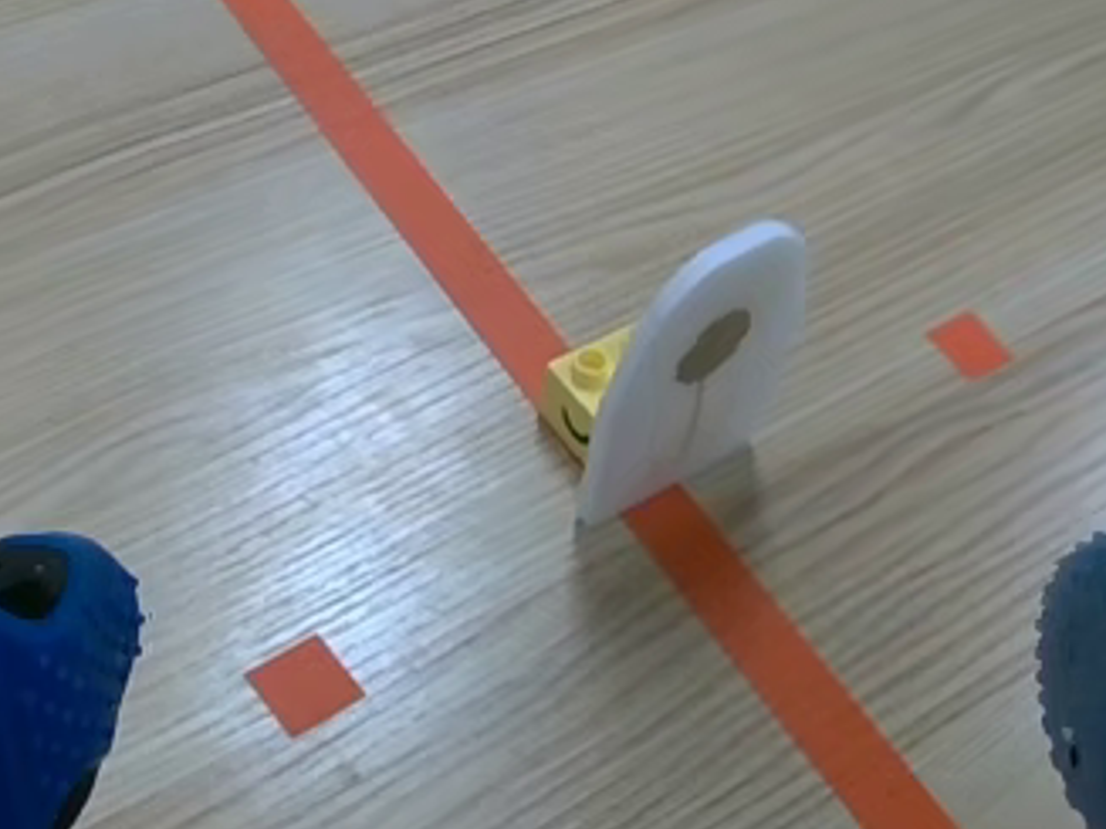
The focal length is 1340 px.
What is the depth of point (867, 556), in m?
0.341
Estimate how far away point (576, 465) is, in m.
0.346
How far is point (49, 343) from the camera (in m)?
0.348
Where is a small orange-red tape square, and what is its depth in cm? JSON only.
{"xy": [306, 681], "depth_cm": 30.6}
